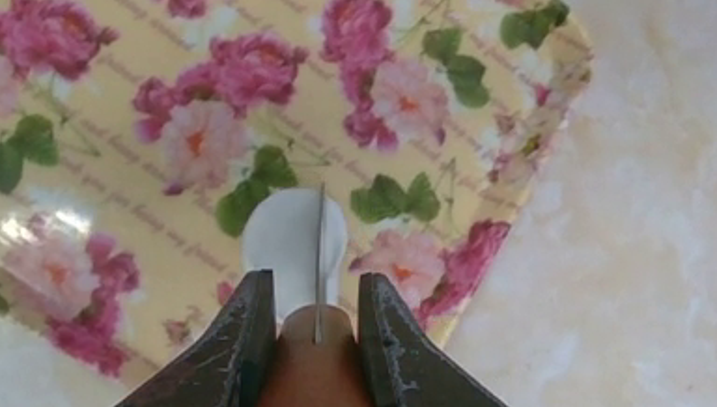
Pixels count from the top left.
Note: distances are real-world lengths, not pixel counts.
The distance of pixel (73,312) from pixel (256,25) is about 4.8 in.
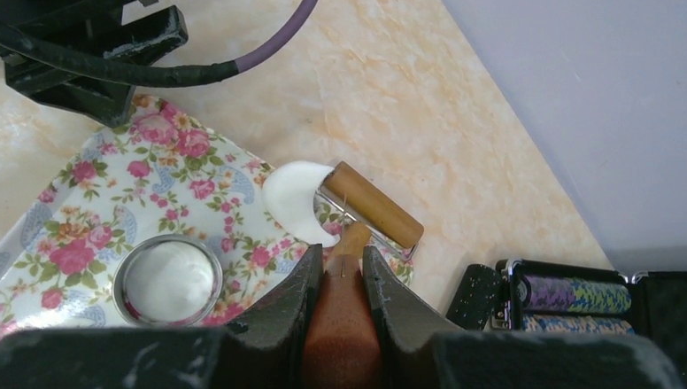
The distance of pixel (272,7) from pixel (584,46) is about 13.4 in.
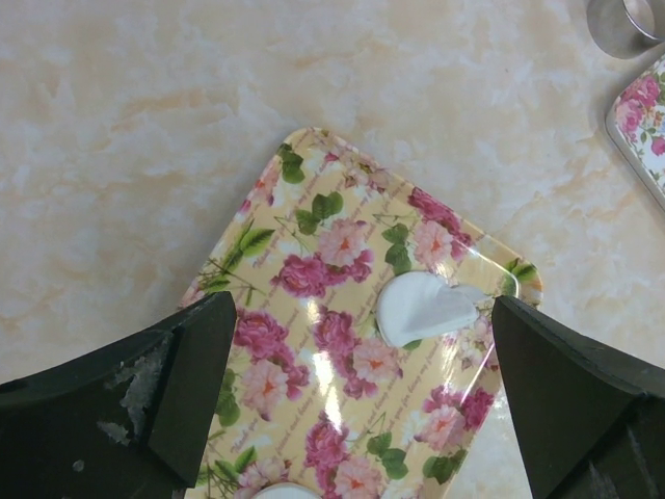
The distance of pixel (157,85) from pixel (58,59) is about 2.4 in.
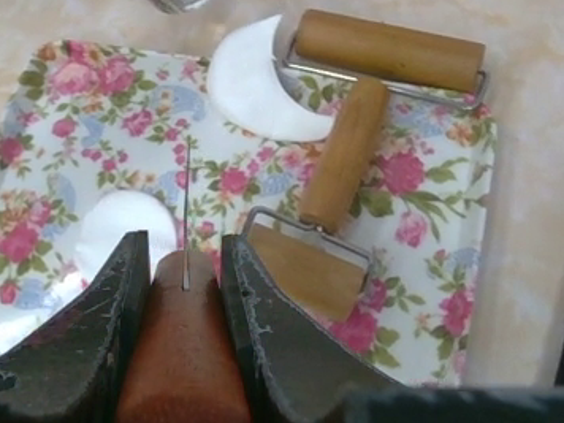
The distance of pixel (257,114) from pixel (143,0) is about 5.3 in.
